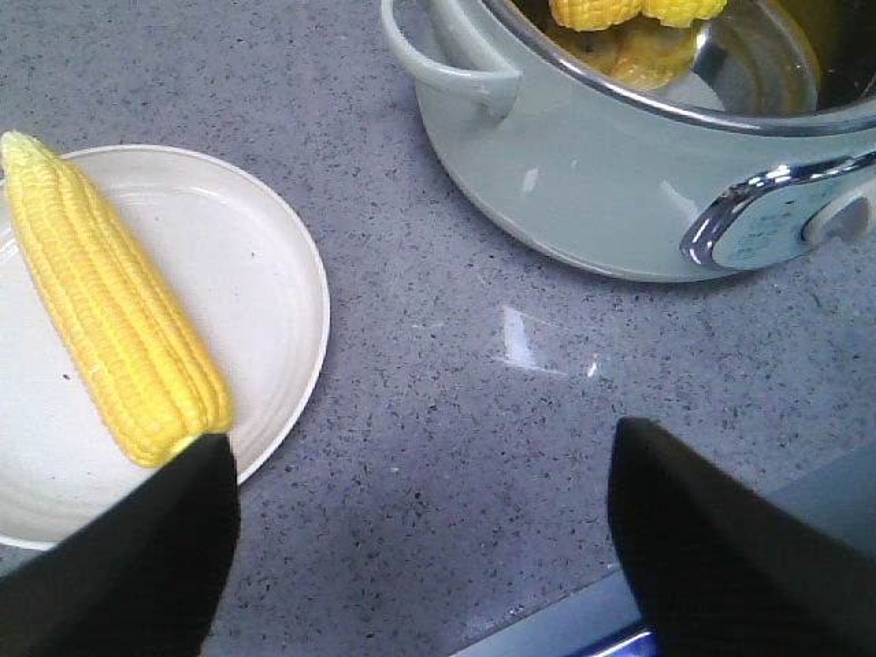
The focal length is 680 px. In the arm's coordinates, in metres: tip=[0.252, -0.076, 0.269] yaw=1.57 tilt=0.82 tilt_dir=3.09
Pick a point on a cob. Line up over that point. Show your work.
Cob: pixel (156, 386)
Spot straight below the gripper: (387, 560)
Error right in the image: about -0.097 m
Error up in the image: about 0.060 m
Image right, in the arm's axes = (cos(yaw), sin(yaw)) = (cos(1.57), sin(1.57)) = (0.001, 1.000)
Image up, in the arm's axes = (-sin(yaw), cos(yaw)) = (-1.000, 0.001)
Move = error right * image right + error up * image up = -0.097 * (0.001, 1.000) + 0.060 * (-1.000, 0.001) = (-0.060, -0.097) m
New position = tip + move = (0.252, -0.076) + (-0.060, -0.097) = (0.192, -0.173) m
Length of the move = sqrt((-0.060)^2 + (-0.097)^2) = 0.114 m
Lined up before the move (within 0.02 m)? 0.114 >= 0.02, so no
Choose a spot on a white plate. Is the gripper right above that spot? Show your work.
White plate: pixel (238, 256)
Spot straight below the gripper: (387, 560)
Error right in the image: about -0.081 m
Error up in the image: about 0.145 m
Image right, in the arm's axes = (cos(yaw), sin(yaw)) = (cos(1.57), sin(1.57)) = (0.001, 1.000)
Image up, in the arm's axes = (-sin(yaw), cos(yaw)) = (-1.000, 0.001)
Move = error right * image right + error up * image up = -0.081 * (0.001, 1.000) + 0.145 * (-1.000, 0.001) = (-0.145, -0.081) m
New position = tip + move = (0.252, -0.076) + (-0.145, -0.081) = (0.107, -0.157) m
Length of the move = sqrt((-0.145)^2 + (-0.081)^2) = 0.166 m
Lined up (within 0.02 m)? 0.166 >= 0.02, so no
